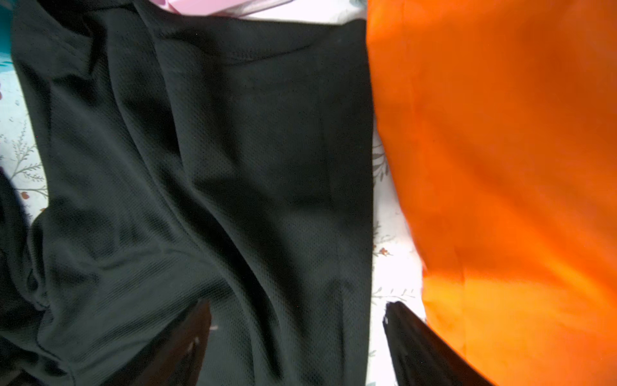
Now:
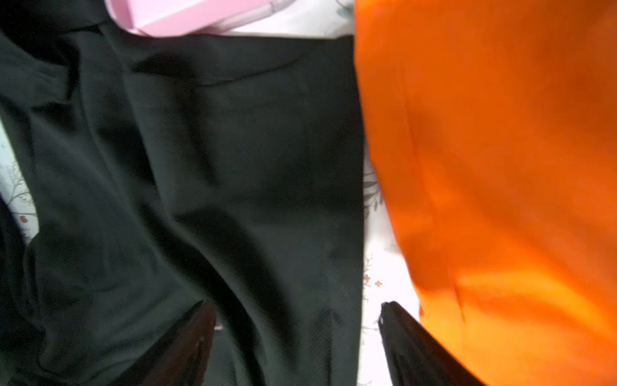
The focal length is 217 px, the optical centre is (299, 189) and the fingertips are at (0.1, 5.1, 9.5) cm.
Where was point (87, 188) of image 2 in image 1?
[104, 161]
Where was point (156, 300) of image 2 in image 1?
[168, 276]
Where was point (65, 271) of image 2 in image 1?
[73, 247]
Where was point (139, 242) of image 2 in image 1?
[154, 216]
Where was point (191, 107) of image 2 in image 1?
[214, 83]
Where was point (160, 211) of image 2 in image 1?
[181, 179]
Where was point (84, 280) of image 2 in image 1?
[92, 257]
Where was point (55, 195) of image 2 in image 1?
[69, 169]
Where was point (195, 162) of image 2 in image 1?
[217, 132]
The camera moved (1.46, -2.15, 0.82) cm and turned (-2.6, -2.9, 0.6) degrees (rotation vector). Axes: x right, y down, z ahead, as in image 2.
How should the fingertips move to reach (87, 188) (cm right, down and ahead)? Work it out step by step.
Same point in image 1: (104, 161)
Lens distortion: small
With the camera's turn undone = (104, 161) rotated by (2.6, 2.9, -0.6) degrees = (122, 154)
Parallax in x = 122 - 87 = 35 px
Pixels from centre = 122 - 299 = -177 px
Depth = (focal length · move right - pixels from centre · move ahead) / parallax = (217 · 1.46 - (-177) · 0.82) / 35 = (316.82 - (-145.14)) / 35 = 461.96 / 35 = 13.2 cm
Right of the camera = (x - centre x) · depth / focal length = (87 - 299) · 13.2 / 217 = -12.9 cm
Down from the camera = (y - centre y) · depth / focal length = (188 - 189) · 13.2 / 217 = -0.1 cm
From the fingertips = (right, down, depth) - fingertips = (-12.9, -0.1, 13.2) - (0.1, 5.1, 9.5) = (-13.0, -5.2, 3.7) cm
If I closed now, would that point be between the fingertips? no
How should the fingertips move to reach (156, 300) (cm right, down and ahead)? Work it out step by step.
Same point in image 1: (168, 276)
Lens distortion: small
With the camera's turn undone = (168, 276) rotated by (2.6, 2.9, -0.6) degrees = (185, 264)
Parallax in y = 264 - 300 = -36 px
Pixels from centre = 264 - 189 = 75 px
Depth = (focal length · move down - pixels from centre · move ahead) / parallax = (217 · (-2.15) - 75 · 0.82) / (-36) = (-466.55 - 61.5) / (-36) = -528.05 / (-36) = 14.7 cm
Right of the camera ≈ -9.7 cm
Down from the camera ≈ 7.0 cm
From the fingertips = (right, down, depth) - fingertips = (-9.7, 7.0, 14.7) - (0.1, 5.1, 9.5) = (-9.8, 1.9, 5.2) cm
If I closed now, would that point be between the fingertips? no
